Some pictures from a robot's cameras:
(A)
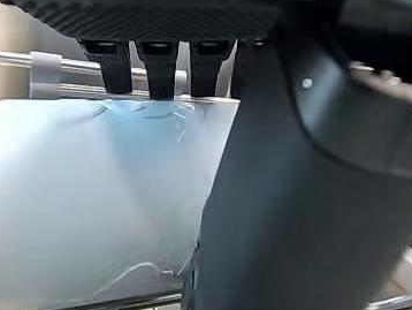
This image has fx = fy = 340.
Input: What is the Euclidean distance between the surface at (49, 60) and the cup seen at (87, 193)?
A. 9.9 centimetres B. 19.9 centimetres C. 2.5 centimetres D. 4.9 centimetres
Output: A
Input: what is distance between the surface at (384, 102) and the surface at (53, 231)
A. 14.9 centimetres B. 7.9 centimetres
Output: B
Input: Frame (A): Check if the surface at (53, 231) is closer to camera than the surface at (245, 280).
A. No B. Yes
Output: A
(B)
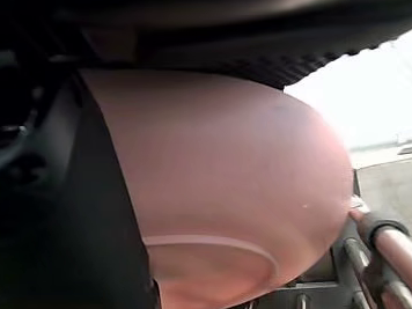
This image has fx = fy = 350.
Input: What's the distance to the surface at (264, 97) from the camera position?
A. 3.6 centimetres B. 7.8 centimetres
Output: B
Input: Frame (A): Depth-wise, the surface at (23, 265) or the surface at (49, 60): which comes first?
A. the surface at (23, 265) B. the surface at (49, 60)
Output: A
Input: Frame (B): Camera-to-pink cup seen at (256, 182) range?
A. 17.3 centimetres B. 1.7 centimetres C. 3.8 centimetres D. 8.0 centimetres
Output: D
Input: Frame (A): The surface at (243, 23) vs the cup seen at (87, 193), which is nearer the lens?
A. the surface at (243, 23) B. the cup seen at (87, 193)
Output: A
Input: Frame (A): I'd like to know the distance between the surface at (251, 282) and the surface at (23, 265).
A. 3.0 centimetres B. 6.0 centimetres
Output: B
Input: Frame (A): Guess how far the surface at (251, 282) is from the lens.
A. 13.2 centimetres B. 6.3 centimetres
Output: B
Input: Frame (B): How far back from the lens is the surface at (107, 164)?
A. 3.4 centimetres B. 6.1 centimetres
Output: B
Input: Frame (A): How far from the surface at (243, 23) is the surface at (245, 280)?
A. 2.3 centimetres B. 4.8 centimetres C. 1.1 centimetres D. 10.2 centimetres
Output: B
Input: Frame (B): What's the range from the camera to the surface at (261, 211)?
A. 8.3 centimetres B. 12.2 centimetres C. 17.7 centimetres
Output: A
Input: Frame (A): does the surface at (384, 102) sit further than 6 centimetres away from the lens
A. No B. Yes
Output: A
